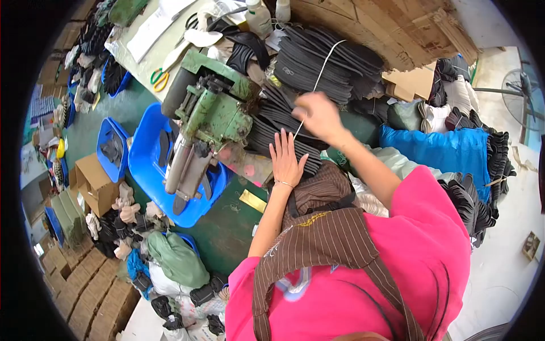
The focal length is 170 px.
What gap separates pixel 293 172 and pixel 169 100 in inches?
16.76

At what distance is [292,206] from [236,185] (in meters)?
1.105

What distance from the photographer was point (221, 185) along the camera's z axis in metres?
0.741

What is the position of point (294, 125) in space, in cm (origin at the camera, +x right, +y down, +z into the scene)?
(2.1, -14.7, 51.1)

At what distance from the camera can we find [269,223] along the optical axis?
0.424m

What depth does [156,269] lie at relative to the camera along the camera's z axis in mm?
1533

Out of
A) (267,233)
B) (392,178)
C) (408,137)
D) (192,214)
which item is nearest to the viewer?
(392,178)

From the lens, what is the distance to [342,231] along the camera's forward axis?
0.775ft

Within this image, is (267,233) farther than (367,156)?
Yes

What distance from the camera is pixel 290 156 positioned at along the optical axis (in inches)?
19.55

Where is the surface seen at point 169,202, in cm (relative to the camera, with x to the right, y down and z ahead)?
(-70.3, 16.9, 85.6)

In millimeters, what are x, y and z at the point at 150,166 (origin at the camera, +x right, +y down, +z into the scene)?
(-877, -47, 862)

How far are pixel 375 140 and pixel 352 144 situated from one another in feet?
3.691

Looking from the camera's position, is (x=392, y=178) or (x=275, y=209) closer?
(x=392, y=178)

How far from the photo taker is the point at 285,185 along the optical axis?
1.553ft

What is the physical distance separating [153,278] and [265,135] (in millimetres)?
2445

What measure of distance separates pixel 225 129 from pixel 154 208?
1704mm

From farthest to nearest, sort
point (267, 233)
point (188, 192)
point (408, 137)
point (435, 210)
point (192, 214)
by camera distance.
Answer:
1. point (408, 137)
2. point (192, 214)
3. point (188, 192)
4. point (267, 233)
5. point (435, 210)

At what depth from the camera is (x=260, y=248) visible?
0.398 meters

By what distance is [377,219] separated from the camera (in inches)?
8.43

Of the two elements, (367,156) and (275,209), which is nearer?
(367,156)

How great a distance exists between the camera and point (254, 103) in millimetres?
570

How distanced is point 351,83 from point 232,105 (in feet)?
1.159
